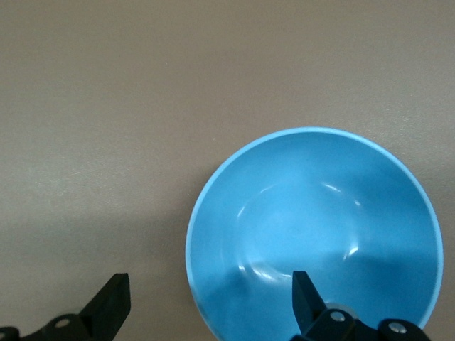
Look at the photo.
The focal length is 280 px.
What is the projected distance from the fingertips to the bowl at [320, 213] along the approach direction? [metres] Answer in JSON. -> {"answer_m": 0.029}
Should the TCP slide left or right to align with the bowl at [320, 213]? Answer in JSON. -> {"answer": "right"}
